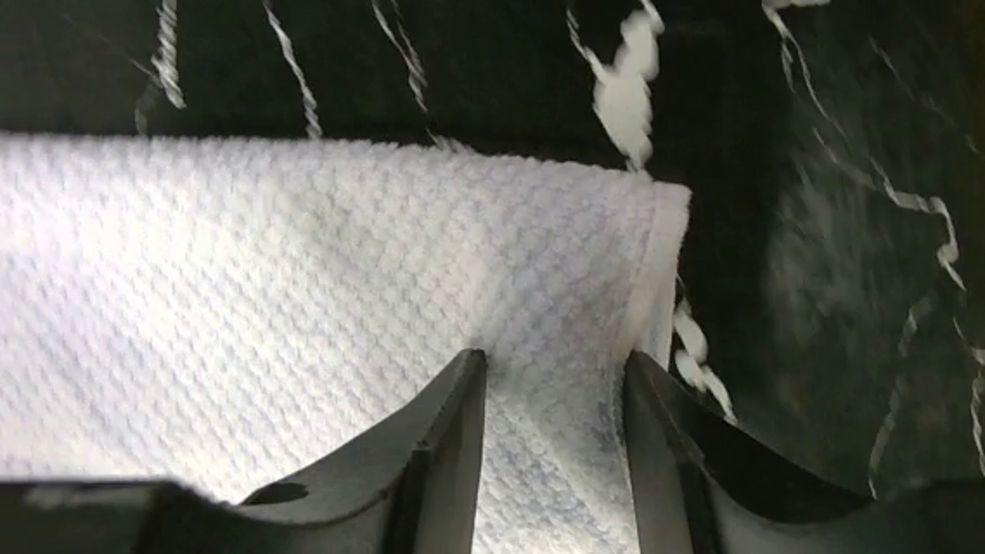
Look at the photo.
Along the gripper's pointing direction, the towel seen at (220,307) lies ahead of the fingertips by 0.5 in.
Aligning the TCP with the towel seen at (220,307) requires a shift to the left.
